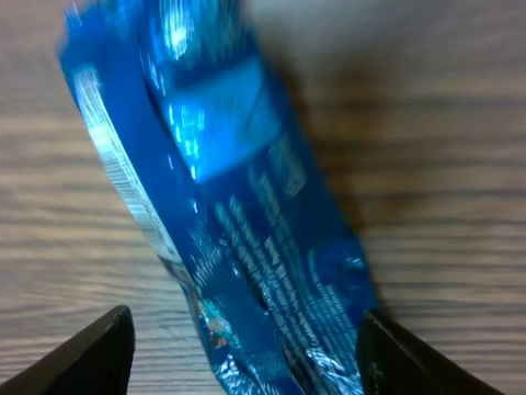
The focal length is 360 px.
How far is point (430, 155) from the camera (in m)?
0.102
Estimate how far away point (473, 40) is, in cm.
9.0
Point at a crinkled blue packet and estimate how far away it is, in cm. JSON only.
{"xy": [179, 94], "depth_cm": 8.1}
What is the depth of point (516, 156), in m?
0.099
